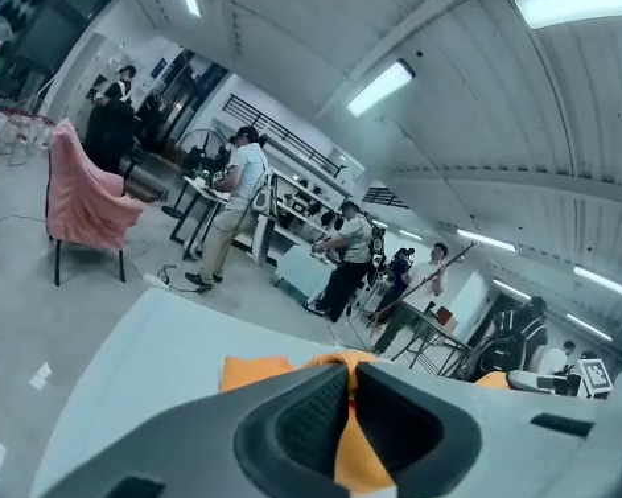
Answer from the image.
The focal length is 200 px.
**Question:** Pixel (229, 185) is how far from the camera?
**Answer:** Seen from the camera, pixel (229, 185) lies at a depth of 5.5 ft.

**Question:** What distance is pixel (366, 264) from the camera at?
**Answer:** In camera coordinates, pixel (366, 264) has a depth of 8.0 ft.

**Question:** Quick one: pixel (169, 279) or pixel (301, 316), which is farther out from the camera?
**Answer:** Comparing pixel (301, 316) with pixel (169, 279), the object at greater depth is pixel (301, 316).

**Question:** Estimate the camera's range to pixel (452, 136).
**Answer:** Relative to the camera, pixel (452, 136) sits at a depth of 6.2 ft.

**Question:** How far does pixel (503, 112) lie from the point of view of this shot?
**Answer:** As far as I can tell, pixel (503, 112) is 3.6 ft from the camera.

